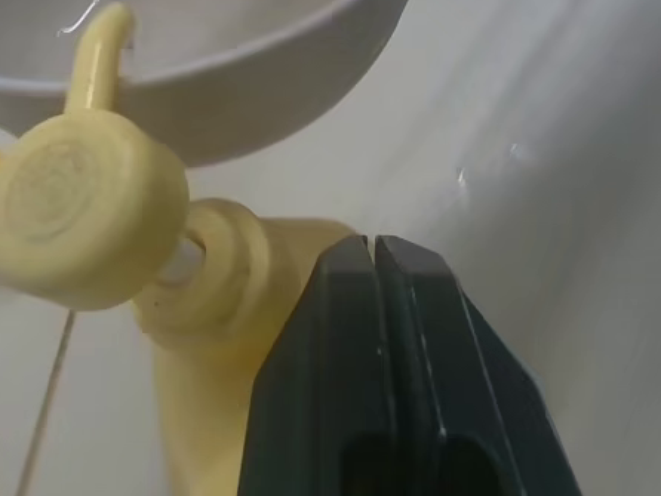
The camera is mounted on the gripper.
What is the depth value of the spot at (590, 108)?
287 mm.
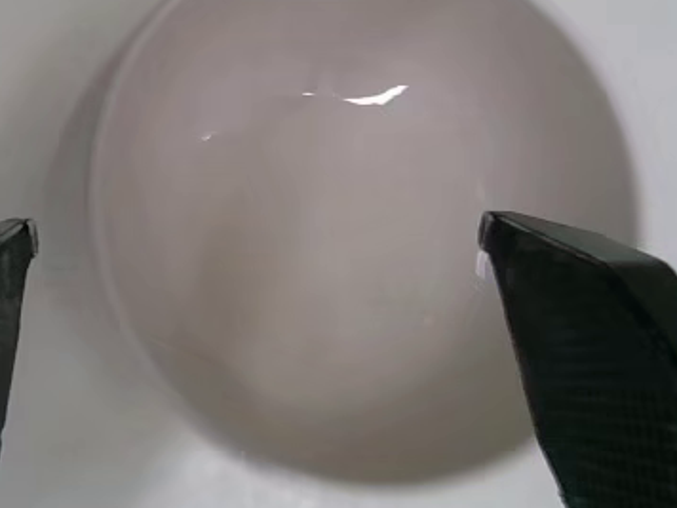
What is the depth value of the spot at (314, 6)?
199 mm.
